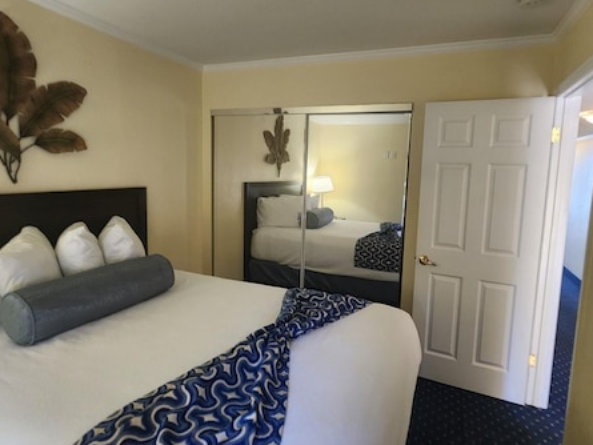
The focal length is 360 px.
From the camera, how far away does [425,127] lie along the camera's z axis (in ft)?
8.24

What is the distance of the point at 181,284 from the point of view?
2.37m

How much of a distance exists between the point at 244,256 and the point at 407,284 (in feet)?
4.78

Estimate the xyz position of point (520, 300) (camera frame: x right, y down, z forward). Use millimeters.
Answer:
(1477, 511, 2365)

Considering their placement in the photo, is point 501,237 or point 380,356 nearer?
point 380,356

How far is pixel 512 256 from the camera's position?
7.73ft

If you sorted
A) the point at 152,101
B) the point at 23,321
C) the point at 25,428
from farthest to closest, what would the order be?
the point at 152,101 → the point at 23,321 → the point at 25,428

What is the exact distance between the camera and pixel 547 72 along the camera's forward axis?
2306 millimetres

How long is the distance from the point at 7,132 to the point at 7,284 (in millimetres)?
839

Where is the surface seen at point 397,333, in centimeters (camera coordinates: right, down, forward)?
(49, 54, 176)

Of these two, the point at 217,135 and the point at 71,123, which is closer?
the point at 71,123

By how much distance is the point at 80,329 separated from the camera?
168 cm

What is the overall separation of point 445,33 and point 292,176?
4.97 feet

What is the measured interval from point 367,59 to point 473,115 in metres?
0.91

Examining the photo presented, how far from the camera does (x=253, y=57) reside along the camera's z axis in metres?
2.98

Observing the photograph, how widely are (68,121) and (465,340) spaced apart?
297cm

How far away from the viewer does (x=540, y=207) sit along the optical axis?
2259mm

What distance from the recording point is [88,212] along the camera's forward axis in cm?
234

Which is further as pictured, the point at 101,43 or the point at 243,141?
the point at 243,141

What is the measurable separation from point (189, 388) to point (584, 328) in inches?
66.6

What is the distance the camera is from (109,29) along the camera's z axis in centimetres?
240

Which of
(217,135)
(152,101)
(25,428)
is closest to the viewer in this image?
(25,428)

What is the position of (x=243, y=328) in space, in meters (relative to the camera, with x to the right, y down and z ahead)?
(-0.25, 0.50, 1.75)
